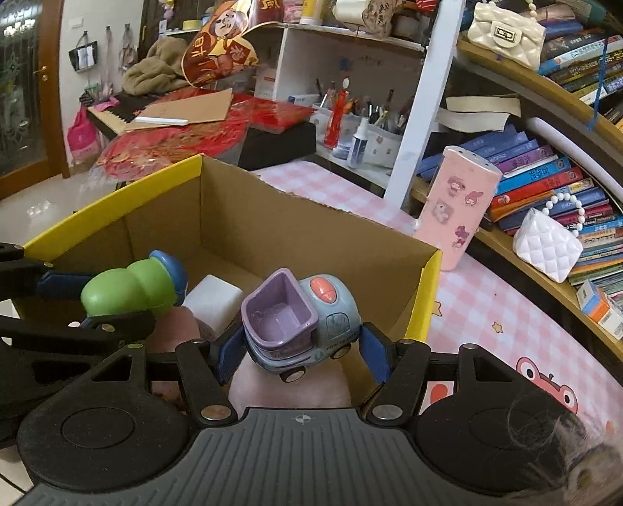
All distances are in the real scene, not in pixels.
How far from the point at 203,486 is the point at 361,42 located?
936mm

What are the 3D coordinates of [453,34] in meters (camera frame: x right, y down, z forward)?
(0.233, -0.345, 0.298)

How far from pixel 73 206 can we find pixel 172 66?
1.306 metres

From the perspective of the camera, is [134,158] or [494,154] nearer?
[494,154]

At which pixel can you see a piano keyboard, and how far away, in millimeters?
(117, 113), 702 millimeters

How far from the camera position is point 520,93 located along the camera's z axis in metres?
0.348

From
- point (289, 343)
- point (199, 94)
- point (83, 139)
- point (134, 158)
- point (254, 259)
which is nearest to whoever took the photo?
point (289, 343)

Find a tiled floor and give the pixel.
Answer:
(31,202)

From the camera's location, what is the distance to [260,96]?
0.735 metres

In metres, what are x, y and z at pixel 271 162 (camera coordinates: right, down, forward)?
(-0.060, -0.190, 0.551)

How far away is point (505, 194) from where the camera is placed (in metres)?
0.423

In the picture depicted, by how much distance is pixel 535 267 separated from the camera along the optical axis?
0.368 meters

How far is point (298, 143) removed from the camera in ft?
1.927

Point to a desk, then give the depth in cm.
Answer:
(487, 304), 34.6 cm

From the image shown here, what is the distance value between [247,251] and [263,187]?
76 mm

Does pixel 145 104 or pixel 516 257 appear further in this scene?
pixel 145 104

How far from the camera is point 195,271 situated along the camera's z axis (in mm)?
300

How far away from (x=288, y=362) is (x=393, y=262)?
0.446ft

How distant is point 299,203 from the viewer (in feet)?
0.779

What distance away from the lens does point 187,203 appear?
0.272 metres
